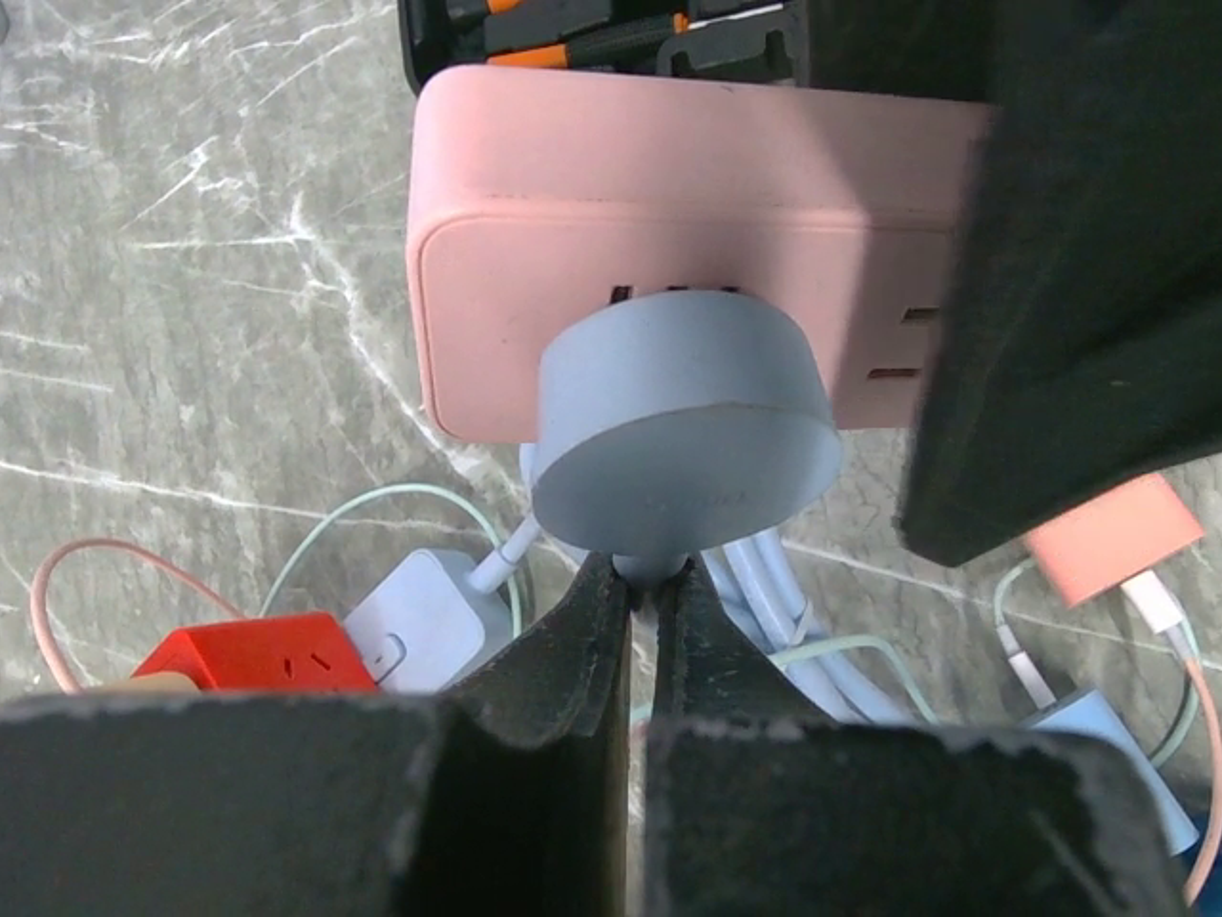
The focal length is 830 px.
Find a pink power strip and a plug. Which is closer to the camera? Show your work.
Pink power strip: at (608, 186), depth ≈ 8.6 cm
Plug: at (428, 629), depth ≈ 28.3 cm
Compare the depths: 8.6 < 28.3
Closer to the camera: pink power strip
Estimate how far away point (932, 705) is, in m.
0.268
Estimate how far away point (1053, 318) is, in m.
0.072
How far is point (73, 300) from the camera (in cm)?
39.1
